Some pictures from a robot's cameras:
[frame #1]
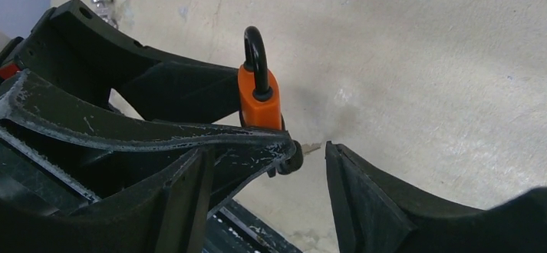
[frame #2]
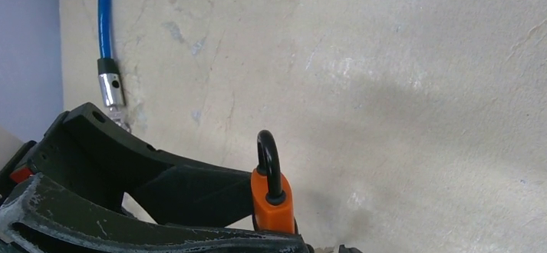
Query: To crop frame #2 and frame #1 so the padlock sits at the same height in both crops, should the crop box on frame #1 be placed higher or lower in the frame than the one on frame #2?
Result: higher
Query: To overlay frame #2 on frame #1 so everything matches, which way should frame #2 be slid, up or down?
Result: up
